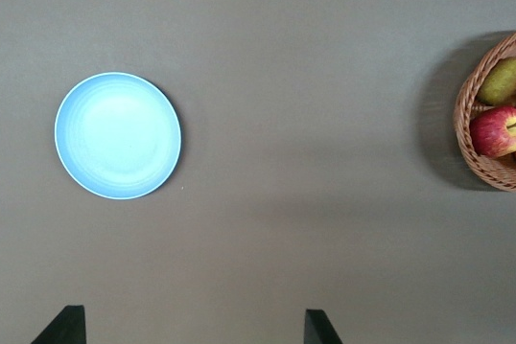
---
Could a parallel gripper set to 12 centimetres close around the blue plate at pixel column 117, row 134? No
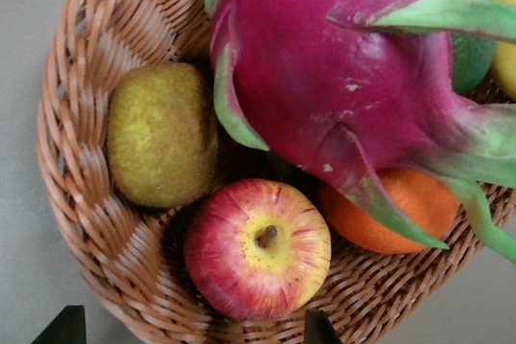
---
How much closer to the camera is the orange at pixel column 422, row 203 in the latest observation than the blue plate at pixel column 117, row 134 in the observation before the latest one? 41.0 centimetres
